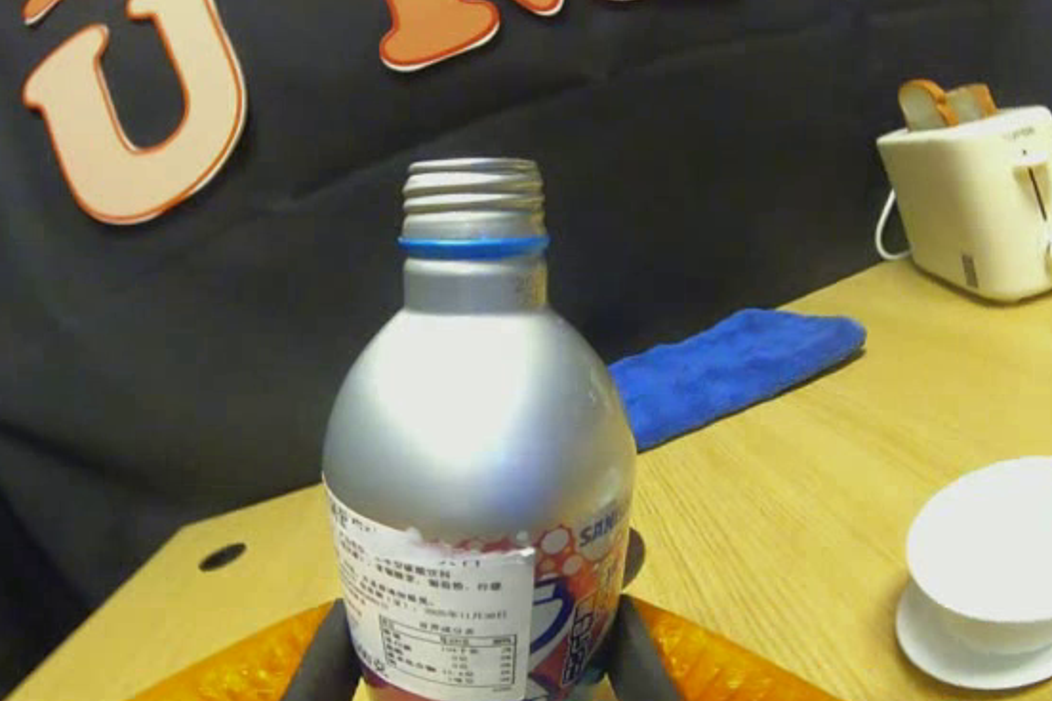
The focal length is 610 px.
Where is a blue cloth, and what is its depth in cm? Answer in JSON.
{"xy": [763, 351], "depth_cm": 45.3}
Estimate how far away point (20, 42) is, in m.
0.562
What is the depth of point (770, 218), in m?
0.551
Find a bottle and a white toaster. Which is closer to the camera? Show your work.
Bottle: pixel (483, 460), depth ≈ 9.4 cm
White toaster: pixel (982, 260), depth ≈ 35.8 cm
Depths: 9.4 < 35.8
Answer: bottle
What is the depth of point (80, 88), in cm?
55.8
